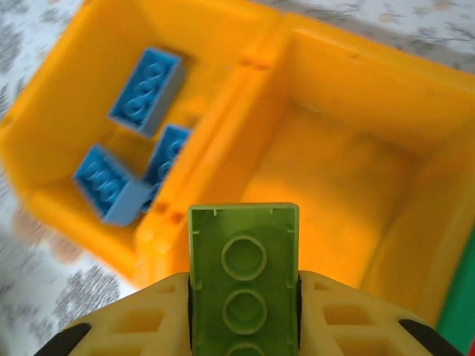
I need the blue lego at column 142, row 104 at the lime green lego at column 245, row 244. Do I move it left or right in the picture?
Right.
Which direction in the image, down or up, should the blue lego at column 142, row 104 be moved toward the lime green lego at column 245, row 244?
Down.
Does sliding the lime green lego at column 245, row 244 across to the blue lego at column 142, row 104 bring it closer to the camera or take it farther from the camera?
Farther.
